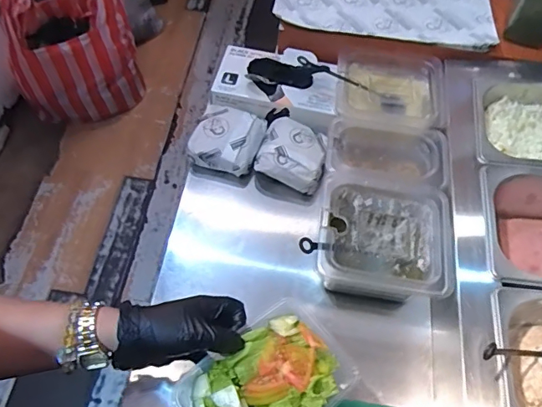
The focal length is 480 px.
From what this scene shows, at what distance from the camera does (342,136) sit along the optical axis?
0.718m

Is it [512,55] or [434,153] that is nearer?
[434,153]

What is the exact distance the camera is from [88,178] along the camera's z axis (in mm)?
1701

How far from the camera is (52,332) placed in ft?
1.406

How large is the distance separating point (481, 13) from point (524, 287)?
493 millimetres

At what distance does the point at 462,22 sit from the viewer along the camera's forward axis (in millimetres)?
800

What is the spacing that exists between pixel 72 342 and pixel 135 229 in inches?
47.12

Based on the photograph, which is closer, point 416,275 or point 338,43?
point 416,275

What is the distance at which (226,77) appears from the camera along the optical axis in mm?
800

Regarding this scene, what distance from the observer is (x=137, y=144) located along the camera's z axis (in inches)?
69.60

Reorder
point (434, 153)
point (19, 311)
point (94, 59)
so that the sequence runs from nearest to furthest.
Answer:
point (19, 311) < point (434, 153) < point (94, 59)

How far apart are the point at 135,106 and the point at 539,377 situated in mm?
1617

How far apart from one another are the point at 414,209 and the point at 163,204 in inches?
44.44

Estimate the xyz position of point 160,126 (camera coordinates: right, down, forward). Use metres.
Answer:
(-0.423, -0.296, 1.825)

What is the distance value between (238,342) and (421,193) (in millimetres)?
337

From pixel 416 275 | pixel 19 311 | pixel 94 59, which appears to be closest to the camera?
pixel 19 311

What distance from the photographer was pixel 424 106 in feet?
2.481

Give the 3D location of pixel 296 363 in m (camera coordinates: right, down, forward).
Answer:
(0.026, 0.165, 0.493)

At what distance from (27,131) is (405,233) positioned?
1.574 meters

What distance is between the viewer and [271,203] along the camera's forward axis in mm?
783

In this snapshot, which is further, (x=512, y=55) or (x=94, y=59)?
(x=94, y=59)

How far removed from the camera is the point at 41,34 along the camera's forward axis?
65.34 inches

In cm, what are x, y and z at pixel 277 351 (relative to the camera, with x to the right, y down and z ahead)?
(0.7, 15.3, 49.6)
